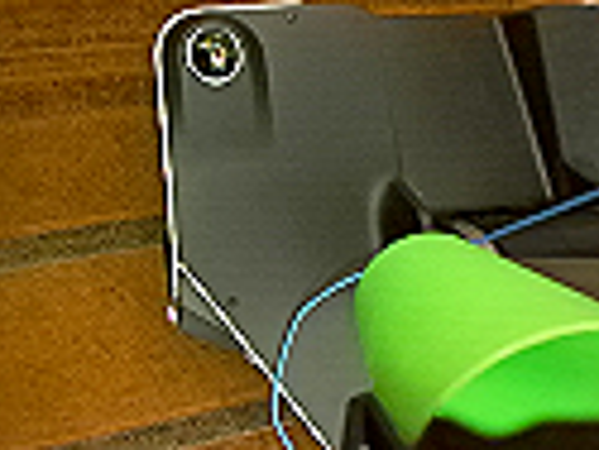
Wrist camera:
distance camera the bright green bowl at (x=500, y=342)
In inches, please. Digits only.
3.9
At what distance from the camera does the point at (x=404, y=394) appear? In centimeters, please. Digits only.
11.3
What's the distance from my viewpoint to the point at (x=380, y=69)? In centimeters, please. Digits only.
45.2
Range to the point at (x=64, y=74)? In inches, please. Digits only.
25.9
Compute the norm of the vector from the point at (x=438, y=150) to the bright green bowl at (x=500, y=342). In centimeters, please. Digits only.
40.1
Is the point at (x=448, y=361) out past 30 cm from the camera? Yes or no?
No
